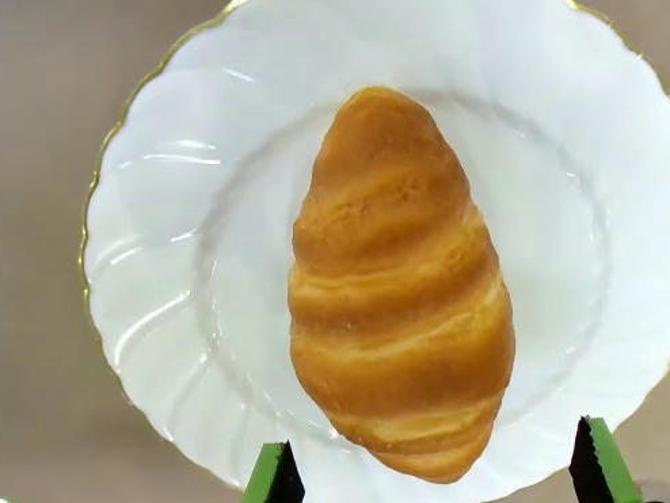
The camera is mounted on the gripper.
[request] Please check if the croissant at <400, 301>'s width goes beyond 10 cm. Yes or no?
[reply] No.
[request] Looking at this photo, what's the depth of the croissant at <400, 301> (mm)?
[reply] The depth of the croissant at <400, 301> is 128 mm.
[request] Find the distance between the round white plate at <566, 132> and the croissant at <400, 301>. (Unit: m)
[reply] The straight-line distance between the round white plate at <566, 132> and the croissant at <400, 301> is 0.073 m.
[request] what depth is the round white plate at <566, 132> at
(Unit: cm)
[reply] The round white plate at <566, 132> is at a depth of 13.7 cm.
